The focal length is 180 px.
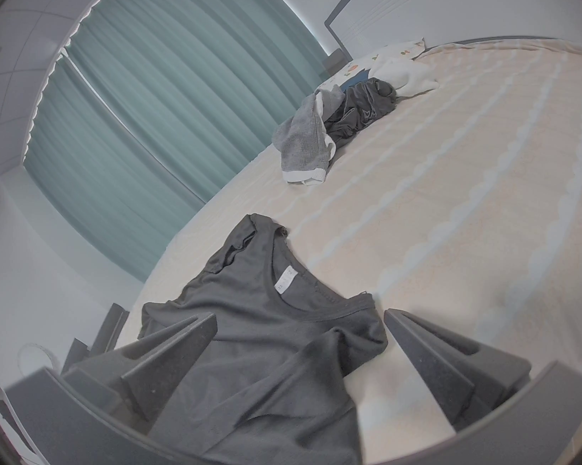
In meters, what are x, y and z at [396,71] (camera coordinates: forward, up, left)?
(0.278, 0.350, -0.231)

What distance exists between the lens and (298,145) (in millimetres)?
342

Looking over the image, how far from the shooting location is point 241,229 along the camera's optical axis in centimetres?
38.7

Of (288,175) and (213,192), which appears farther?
(213,192)

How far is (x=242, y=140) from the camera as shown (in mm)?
1441

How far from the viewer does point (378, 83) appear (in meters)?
0.307

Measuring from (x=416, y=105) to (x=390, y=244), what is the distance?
1.103ft

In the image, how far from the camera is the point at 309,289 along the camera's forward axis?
0.183 meters

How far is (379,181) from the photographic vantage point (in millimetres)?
219

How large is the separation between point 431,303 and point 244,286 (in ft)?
0.736

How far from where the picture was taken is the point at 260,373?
15.0cm

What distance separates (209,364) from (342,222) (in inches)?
9.90

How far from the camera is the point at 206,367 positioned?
7.83 inches

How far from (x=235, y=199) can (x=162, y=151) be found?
1.292 m

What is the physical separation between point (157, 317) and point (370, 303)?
1.666ft

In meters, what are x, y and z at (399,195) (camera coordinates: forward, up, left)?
(0.181, 0.040, -0.120)

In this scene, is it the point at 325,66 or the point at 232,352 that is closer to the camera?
the point at 232,352

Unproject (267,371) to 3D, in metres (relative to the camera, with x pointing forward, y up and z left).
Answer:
(0.147, -0.129, 0.022)

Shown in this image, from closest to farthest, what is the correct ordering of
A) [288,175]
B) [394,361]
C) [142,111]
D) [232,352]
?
1. [394,361]
2. [232,352]
3. [288,175]
4. [142,111]

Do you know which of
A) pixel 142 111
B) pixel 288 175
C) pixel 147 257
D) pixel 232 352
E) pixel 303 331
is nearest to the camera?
pixel 303 331

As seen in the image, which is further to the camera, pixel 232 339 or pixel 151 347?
pixel 232 339

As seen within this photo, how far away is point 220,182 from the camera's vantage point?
63.73 inches

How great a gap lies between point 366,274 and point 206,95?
1712 mm
